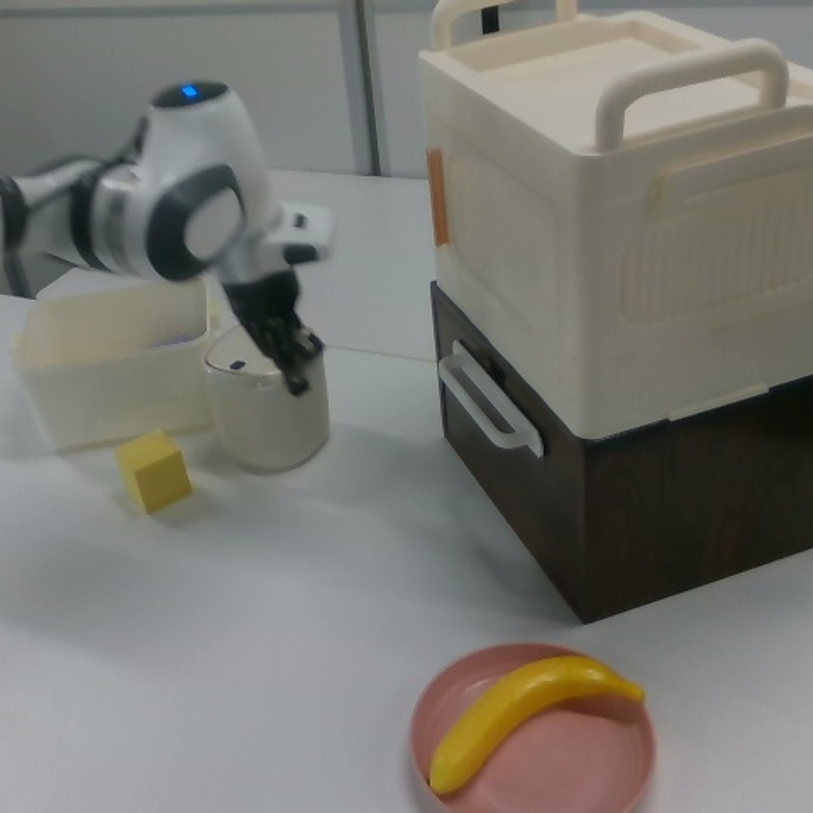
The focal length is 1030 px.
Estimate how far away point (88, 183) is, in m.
0.866
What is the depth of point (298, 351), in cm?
102.9
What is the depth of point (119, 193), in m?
0.845
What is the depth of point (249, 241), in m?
0.935
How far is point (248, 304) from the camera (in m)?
0.990
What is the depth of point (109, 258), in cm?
86.8
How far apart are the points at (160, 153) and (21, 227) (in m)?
0.130
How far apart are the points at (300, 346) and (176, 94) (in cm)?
27.5
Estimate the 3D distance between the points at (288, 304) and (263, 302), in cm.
2.8
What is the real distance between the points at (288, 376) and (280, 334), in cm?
7.3
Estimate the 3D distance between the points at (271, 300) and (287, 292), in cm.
1.8
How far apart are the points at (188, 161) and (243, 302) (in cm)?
17.7
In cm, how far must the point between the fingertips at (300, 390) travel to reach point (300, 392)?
1.8
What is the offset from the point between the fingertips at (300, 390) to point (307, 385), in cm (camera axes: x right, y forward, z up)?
0.8, -1.5, 0.5
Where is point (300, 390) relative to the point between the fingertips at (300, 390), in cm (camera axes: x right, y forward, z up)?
0.1, -1.9, 0.0
